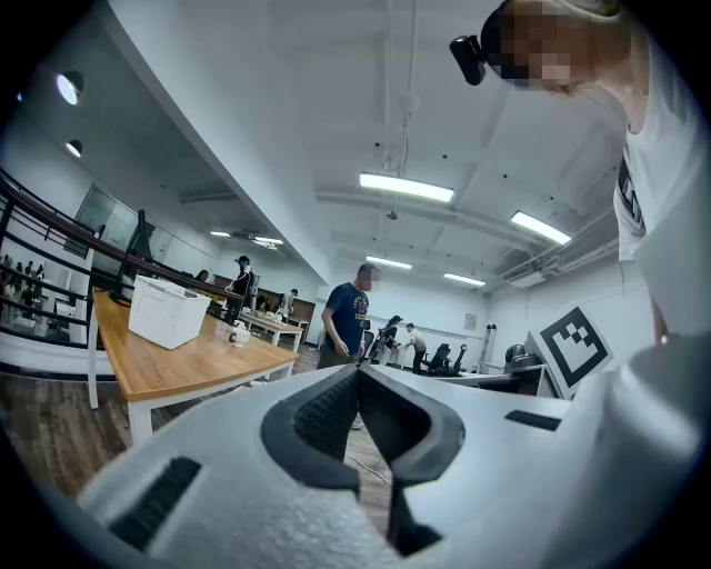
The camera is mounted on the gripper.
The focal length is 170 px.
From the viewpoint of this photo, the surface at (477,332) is 4.72 m away.
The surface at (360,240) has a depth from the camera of 4.79 m.
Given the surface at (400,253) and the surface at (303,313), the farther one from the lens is the surface at (303,313).
